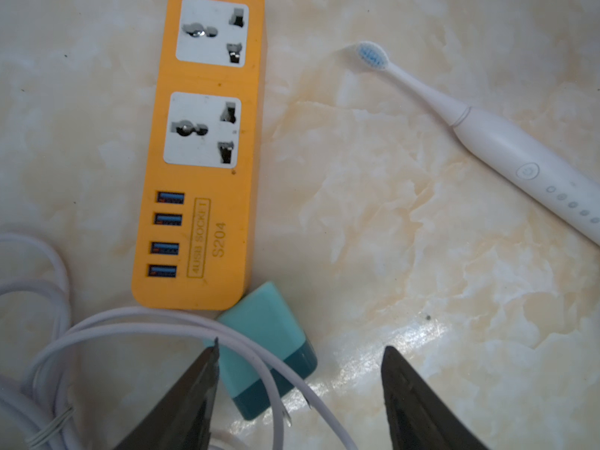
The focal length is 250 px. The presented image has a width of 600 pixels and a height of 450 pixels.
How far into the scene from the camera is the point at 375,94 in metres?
0.161

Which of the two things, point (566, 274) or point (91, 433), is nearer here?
point (91, 433)

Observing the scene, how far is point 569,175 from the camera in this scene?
142 millimetres

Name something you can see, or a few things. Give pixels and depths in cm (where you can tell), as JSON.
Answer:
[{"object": "teal charger block", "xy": [266, 342], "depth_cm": 11.9}, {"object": "orange power strip", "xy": [197, 163], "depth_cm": 11.9}, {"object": "thin white cable", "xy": [101, 330]}]

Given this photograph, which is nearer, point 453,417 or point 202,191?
point 453,417

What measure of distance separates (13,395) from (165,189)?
4.51 inches

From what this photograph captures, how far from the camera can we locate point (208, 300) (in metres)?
0.118

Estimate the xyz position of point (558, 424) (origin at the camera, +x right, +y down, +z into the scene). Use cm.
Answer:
(15.4, 11.1, 15.2)

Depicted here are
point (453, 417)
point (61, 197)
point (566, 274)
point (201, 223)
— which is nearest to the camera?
point (453, 417)

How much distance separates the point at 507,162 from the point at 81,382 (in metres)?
0.260

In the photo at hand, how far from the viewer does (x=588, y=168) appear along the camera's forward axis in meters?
0.171

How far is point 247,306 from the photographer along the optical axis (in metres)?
0.121

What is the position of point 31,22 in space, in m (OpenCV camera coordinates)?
(-0.158, -0.112, 0.146)

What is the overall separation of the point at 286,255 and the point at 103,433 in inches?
4.90

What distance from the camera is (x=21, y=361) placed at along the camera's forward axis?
0.427 ft

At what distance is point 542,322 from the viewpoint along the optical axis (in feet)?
0.515

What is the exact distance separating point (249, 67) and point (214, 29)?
0.084ft

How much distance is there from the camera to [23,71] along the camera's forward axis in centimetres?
14.3
